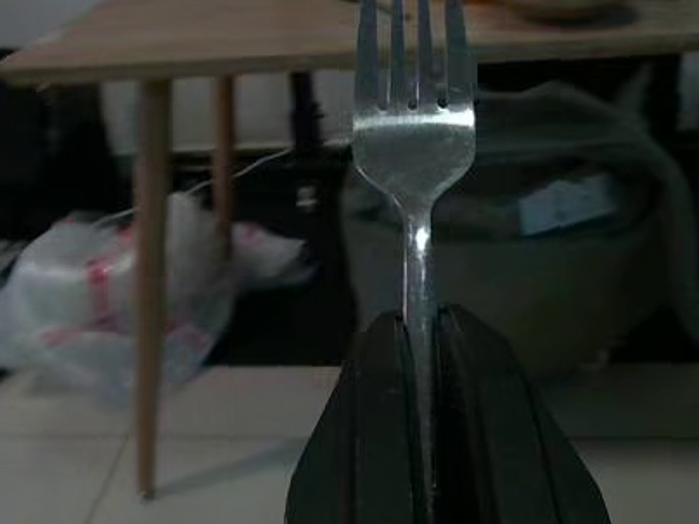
From the lens, the fork located at (414,94) is about 13.2 centimeters away.
Between the spot at (220,180) and the spot at (97,443), the one that comes first in depth is the spot at (97,443).
Depth comparison of the spot at (359,120) and the spot at (654,227): the farther is the spot at (654,227).
As far as I can tell, the spot at (147,517) is 99.7 centimeters from the camera.
Comparing the spot at (618,194) with the spot at (402,0), the object at greater depth is the spot at (618,194).
The actual distance between the fork located at (414,94) and the spot at (97,443) is close to 112.5 centimeters.
